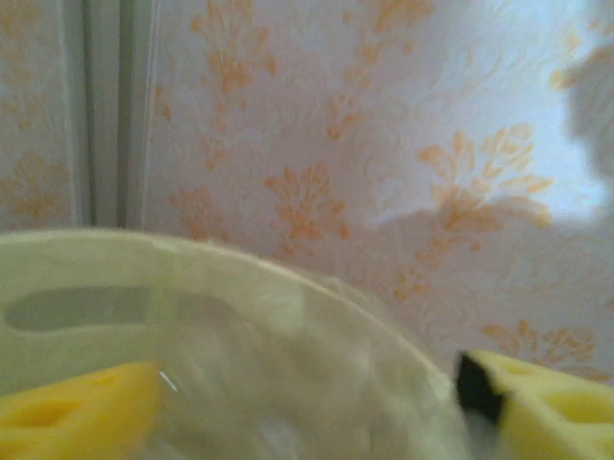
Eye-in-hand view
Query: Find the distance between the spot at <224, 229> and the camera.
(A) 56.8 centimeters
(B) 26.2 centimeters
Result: B
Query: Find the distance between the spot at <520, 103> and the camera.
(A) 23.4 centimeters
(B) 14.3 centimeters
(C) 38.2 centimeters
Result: B
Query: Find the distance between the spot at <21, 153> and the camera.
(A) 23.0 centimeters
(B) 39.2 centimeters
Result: A
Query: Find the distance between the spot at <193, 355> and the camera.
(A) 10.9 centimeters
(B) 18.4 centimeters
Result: B
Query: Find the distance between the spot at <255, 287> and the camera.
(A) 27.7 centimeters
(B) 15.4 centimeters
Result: B
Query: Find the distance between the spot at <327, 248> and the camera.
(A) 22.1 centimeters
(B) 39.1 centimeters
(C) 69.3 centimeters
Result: A
